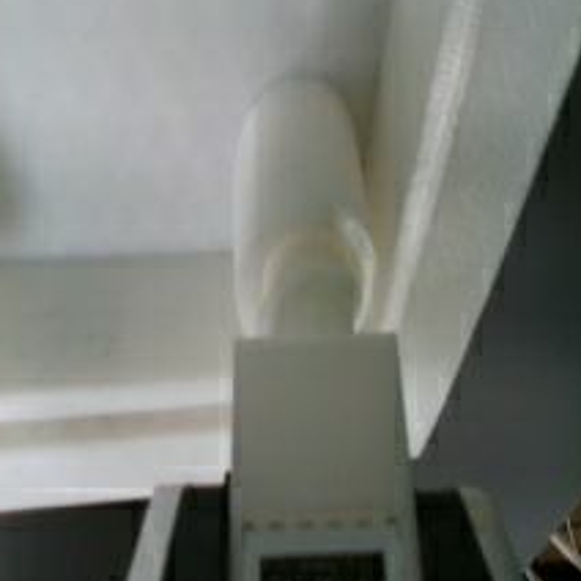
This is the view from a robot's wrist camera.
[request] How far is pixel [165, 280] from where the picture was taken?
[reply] 127 millimetres
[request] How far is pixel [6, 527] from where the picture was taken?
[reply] 202 millimetres
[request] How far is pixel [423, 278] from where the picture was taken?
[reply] 106 millimetres
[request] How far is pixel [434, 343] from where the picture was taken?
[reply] 119 millimetres
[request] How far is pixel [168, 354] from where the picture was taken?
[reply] 118 millimetres
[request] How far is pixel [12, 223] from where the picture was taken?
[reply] 119 millimetres
